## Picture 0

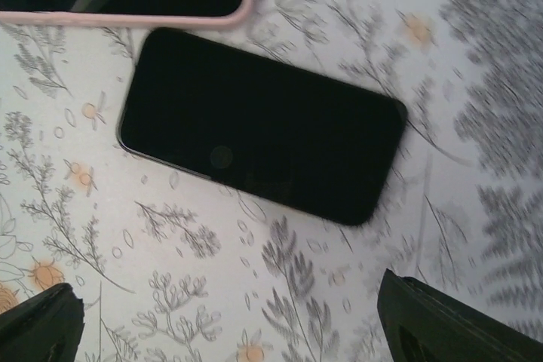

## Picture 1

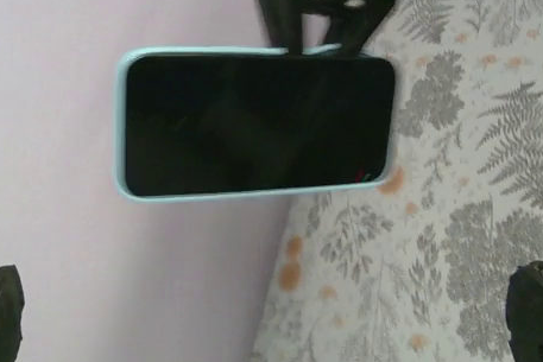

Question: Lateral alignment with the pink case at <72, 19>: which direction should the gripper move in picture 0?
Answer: Left.

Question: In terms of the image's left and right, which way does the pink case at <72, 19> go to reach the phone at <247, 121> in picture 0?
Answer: Right.

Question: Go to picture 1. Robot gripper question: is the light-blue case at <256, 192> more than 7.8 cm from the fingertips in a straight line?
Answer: Yes.

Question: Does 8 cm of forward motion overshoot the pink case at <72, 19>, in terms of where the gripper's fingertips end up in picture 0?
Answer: No.

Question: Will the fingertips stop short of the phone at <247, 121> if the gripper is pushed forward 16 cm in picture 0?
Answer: No.

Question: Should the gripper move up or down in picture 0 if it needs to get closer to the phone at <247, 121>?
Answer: Up.

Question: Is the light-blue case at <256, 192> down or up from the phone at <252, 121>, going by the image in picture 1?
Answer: Down.

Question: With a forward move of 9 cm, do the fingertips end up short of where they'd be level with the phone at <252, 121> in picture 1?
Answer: Yes.

